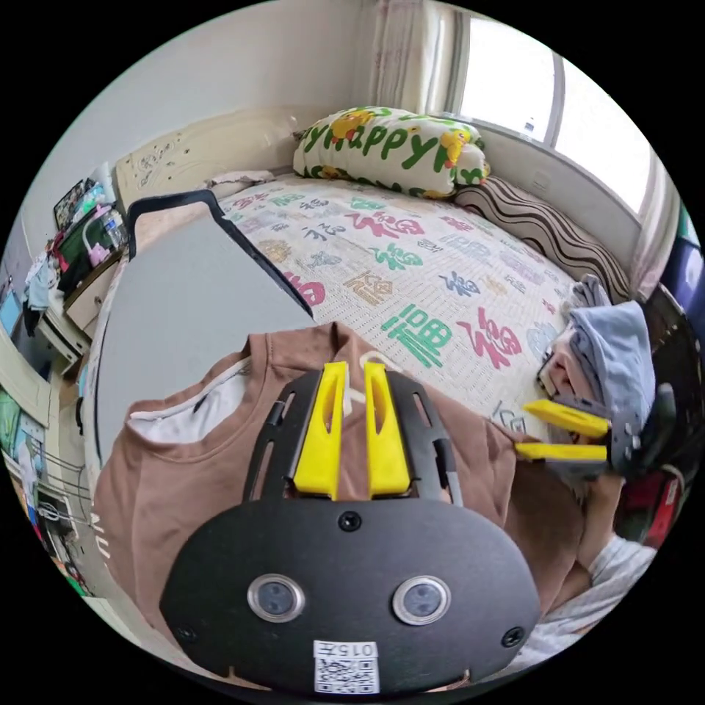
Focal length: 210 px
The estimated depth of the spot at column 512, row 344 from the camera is 29.9 cm.
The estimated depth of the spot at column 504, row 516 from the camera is 14.8 cm.
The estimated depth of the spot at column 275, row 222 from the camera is 53.0 cm.
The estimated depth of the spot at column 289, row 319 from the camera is 29.1 cm.
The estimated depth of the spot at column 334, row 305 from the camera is 32.4 cm.
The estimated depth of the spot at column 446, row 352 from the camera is 28.3 cm.
